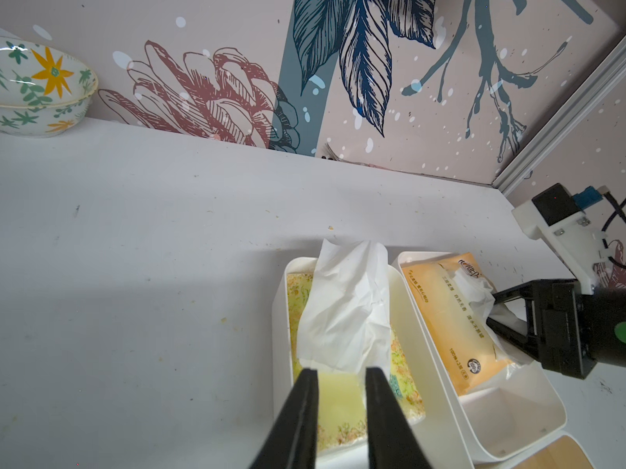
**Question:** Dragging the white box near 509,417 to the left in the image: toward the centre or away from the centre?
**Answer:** toward the centre

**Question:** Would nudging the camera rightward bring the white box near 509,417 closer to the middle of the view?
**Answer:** yes

